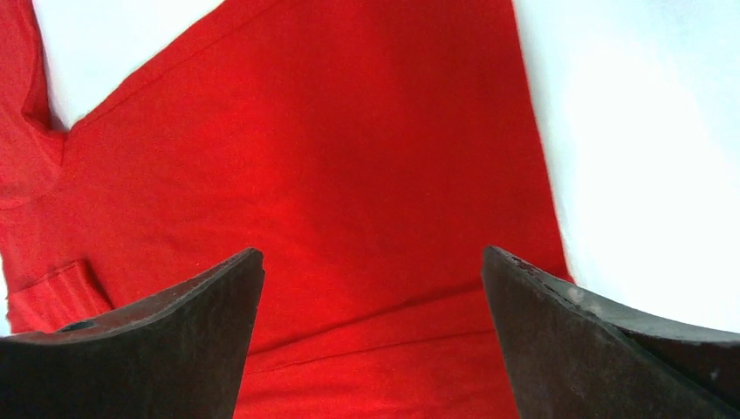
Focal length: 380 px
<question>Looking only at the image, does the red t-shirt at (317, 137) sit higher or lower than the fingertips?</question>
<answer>Higher</answer>
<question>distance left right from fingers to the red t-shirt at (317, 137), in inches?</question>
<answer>Left by 1.3 in</answer>
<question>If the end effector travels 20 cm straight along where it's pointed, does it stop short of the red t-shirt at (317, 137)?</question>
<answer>No</answer>
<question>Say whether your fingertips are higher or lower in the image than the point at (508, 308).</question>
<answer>Higher</answer>
